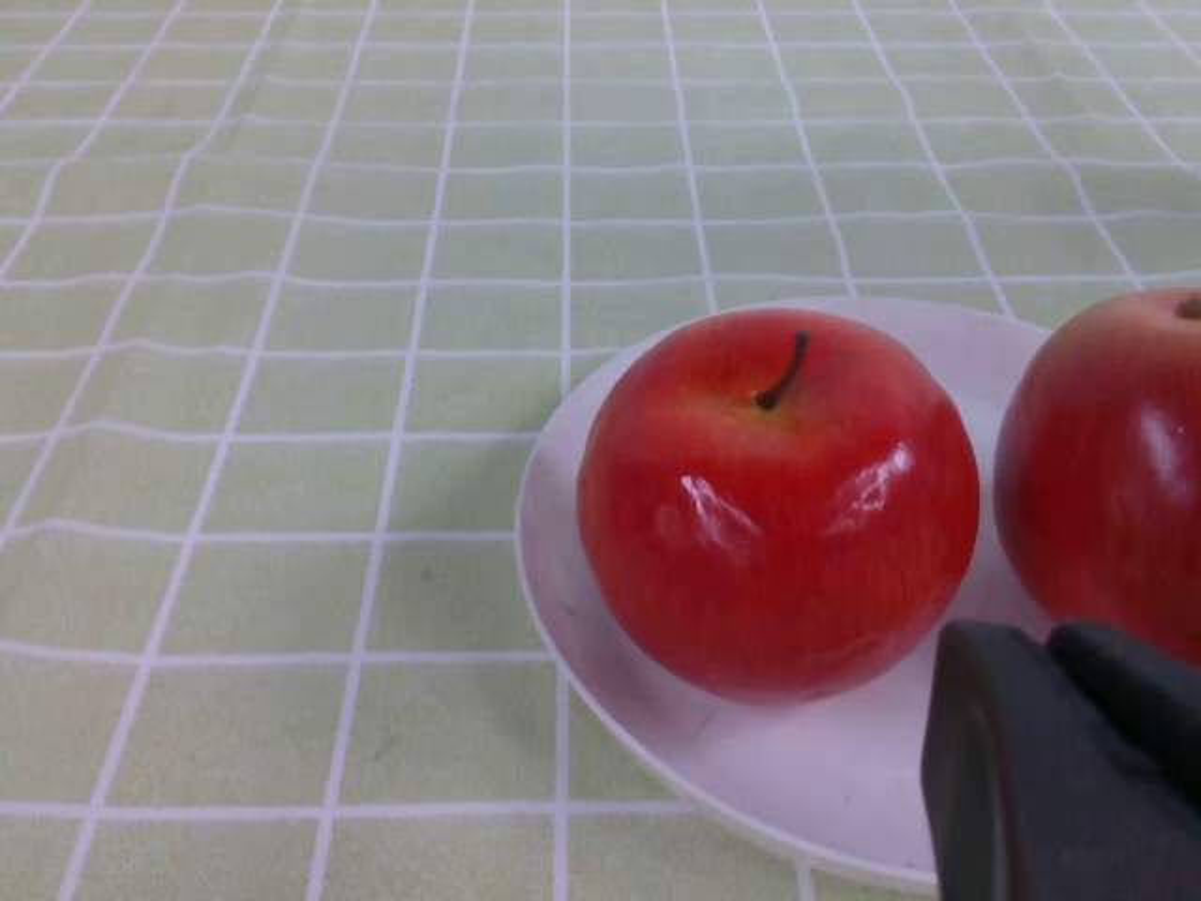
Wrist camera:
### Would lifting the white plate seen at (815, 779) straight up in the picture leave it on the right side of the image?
yes

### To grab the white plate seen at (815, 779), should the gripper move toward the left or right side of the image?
right

